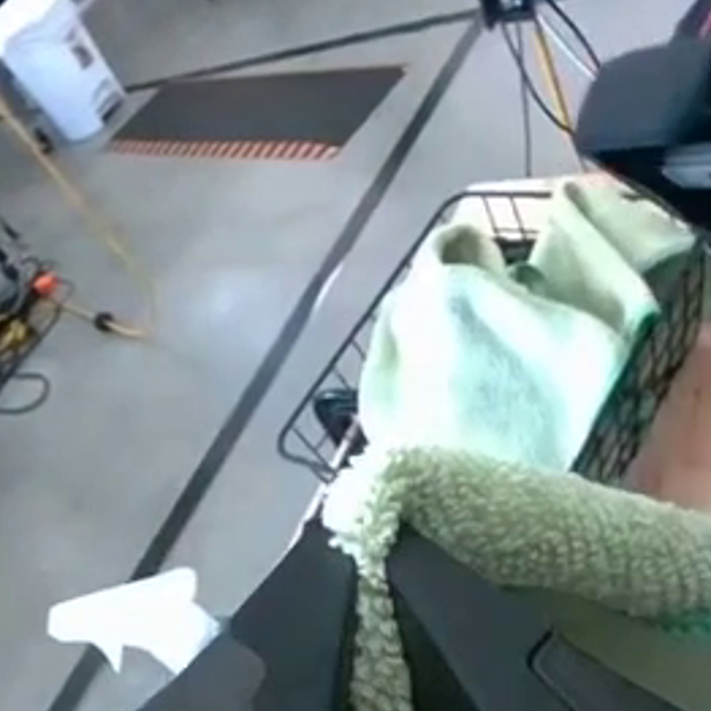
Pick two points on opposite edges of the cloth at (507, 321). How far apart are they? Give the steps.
True span ≈ 15.0 cm
Endpoints: (413, 268), (614, 381)
Span in the image = √((614 − 413)² + (381 − 268)²) = 231 px
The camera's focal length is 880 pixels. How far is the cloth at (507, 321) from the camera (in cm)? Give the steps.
Depth = focal length × true span ÷ span in the image = 880 × 15.0 ÷ 231 = 57.1 cm
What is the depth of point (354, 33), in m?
3.397
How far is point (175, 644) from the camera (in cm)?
43.4
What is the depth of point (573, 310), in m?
0.549
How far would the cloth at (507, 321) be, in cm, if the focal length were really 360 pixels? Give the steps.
Depth = focal length × true span ÷ span in the image = 360 × 15.0 ÷ 231 = 23.4 cm
